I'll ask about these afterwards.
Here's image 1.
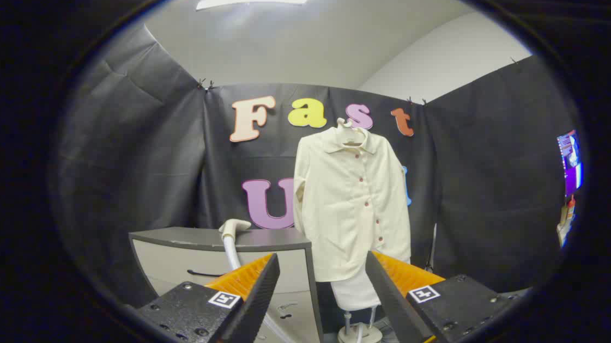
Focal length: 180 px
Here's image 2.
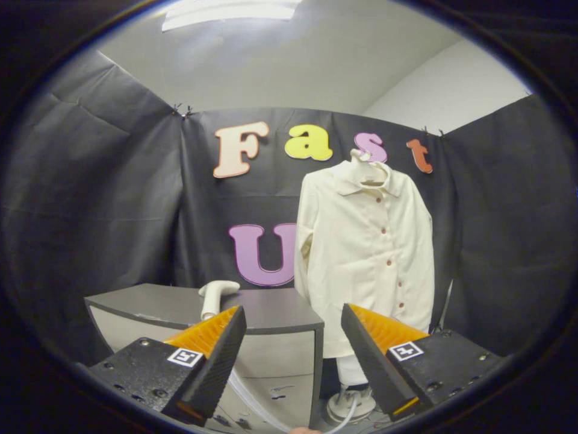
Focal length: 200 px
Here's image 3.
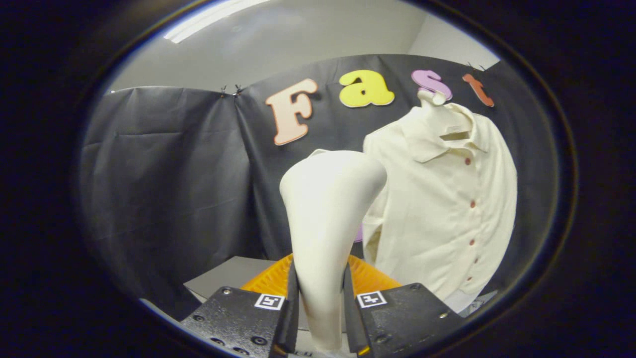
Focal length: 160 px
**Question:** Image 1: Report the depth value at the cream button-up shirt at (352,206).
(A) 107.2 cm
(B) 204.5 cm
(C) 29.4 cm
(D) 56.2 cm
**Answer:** D

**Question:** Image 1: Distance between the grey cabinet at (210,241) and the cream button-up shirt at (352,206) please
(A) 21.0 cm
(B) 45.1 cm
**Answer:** B

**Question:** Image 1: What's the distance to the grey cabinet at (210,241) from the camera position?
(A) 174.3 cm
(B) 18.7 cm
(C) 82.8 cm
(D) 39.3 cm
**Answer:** D

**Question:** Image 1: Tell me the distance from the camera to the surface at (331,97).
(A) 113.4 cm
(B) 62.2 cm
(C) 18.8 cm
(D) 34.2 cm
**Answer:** A

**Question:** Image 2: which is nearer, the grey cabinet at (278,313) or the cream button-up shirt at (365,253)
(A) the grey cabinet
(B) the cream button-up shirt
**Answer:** A

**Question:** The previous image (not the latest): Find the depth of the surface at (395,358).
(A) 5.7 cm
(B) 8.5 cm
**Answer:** A

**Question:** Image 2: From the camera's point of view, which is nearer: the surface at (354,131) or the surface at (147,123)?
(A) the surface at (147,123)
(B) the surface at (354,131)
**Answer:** A

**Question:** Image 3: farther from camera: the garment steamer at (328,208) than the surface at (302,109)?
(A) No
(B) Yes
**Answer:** A

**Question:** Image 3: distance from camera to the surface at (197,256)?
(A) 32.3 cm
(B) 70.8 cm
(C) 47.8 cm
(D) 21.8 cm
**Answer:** C

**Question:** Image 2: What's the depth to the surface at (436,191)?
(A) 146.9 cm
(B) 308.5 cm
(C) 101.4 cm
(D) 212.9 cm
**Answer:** C

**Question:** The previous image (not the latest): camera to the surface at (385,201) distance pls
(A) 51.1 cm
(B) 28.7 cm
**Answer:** A

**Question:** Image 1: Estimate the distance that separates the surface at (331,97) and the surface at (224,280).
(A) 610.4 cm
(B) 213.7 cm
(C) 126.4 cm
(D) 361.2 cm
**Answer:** C

